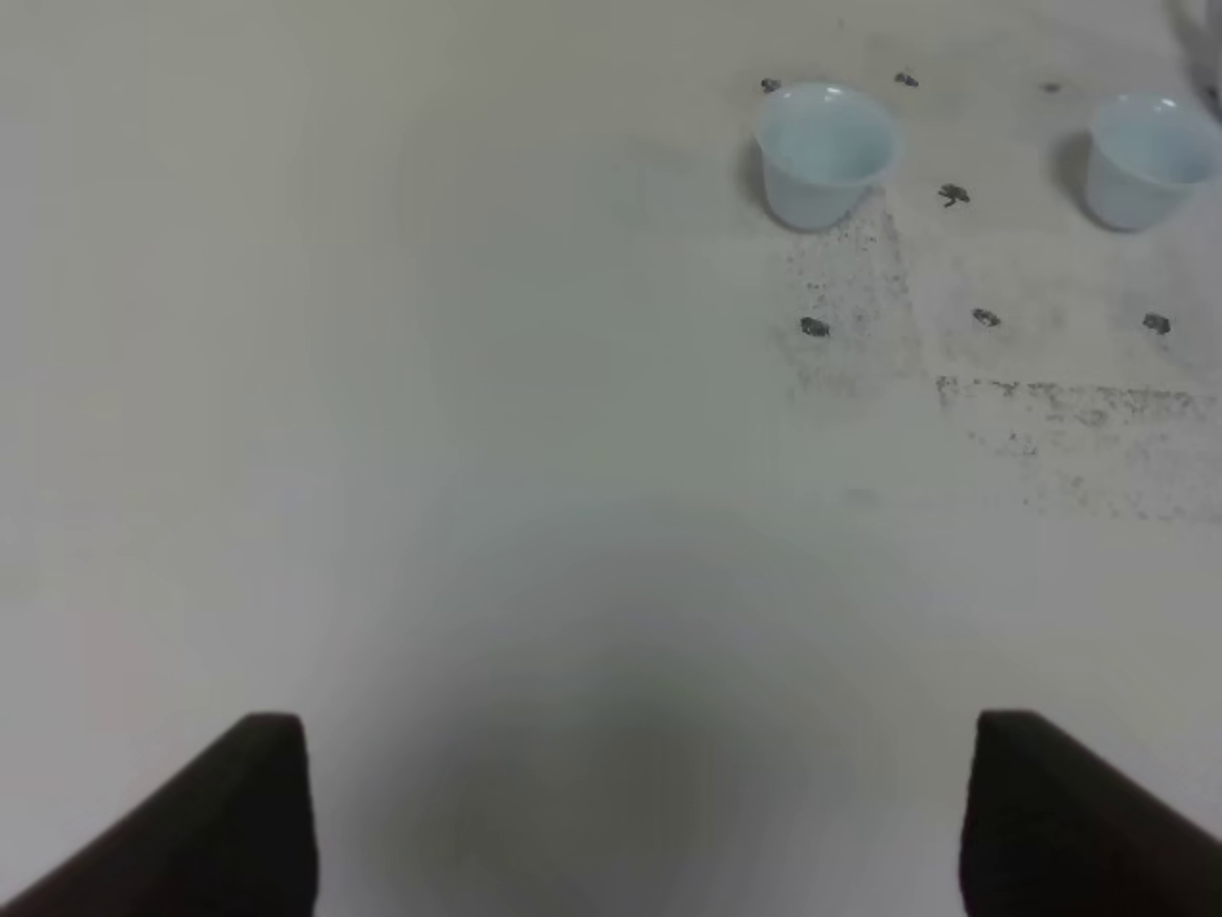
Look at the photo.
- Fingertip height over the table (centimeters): 21.2
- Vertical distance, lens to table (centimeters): 33.0
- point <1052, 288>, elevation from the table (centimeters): 0.0
